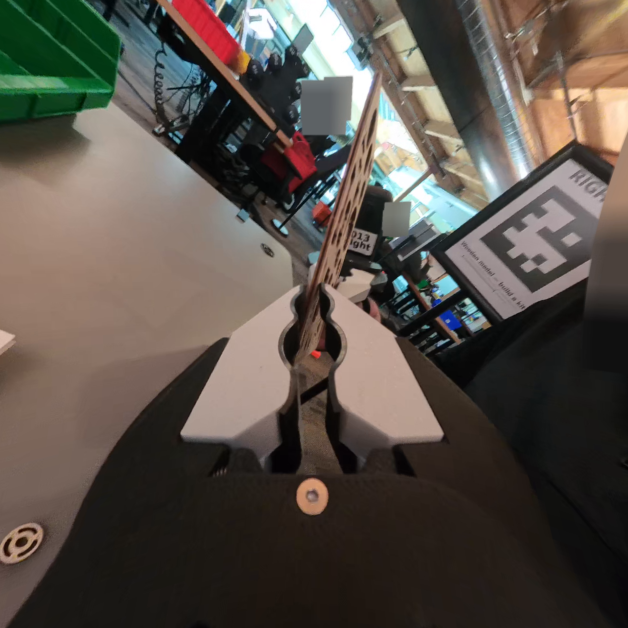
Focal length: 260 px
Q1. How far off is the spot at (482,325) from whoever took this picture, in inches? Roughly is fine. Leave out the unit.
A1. 140

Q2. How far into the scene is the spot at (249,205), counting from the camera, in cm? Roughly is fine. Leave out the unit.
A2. 210

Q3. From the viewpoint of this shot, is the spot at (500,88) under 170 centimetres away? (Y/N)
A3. N

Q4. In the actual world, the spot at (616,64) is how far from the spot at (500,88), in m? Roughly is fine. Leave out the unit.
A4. 0.93

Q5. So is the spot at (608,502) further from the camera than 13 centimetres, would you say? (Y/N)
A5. Y

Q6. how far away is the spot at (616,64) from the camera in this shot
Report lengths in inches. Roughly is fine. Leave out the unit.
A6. 99

